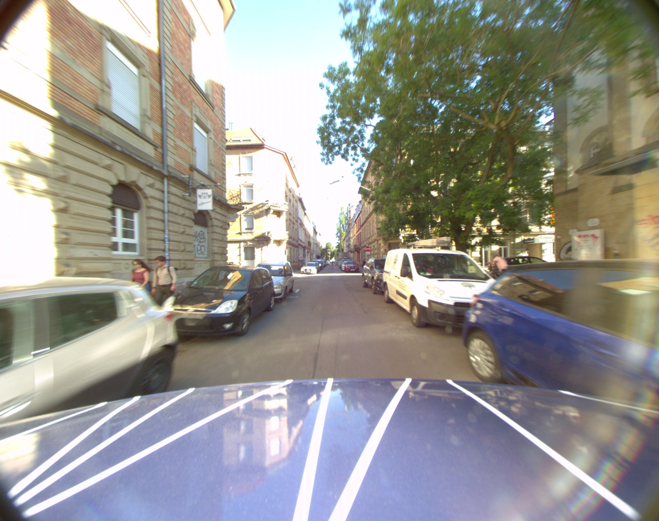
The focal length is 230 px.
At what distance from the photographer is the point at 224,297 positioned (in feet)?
17.1

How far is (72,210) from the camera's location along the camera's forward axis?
5.26 metres

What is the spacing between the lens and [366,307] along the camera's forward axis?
8.06 meters

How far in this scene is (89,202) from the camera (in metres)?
5.61

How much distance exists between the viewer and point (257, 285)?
624 centimetres

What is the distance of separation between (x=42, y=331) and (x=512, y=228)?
13.7 metres

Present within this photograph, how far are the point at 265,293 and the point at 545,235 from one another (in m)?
32.5

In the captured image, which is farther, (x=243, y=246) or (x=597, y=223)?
(x=243, y=246)

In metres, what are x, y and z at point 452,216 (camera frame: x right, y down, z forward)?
(5.51, -2.13, 10.50)

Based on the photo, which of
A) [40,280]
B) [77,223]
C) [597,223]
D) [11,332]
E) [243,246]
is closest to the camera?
[11,332]

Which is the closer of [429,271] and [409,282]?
[409,282]

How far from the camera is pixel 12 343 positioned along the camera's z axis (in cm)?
154

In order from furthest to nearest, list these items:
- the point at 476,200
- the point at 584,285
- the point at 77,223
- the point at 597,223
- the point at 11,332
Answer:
1. the point at 597,223
2. the point at 476,200
3. the point at 77,223
4. the point at 584,285
5. the point at 11,332

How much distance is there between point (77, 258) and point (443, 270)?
9.11m

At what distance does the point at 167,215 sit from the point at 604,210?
54.5 ft

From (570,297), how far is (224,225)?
13.1 m

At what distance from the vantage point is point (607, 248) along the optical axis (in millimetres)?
9102

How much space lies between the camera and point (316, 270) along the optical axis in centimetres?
2777

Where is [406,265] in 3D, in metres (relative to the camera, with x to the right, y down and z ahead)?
(2.08, 0.08, 6.39)

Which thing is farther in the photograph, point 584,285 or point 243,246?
point 243,246

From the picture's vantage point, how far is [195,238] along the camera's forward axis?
10235 millimetres

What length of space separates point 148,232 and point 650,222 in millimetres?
12613

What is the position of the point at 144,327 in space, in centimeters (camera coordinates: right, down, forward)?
(-212, 73, 263)
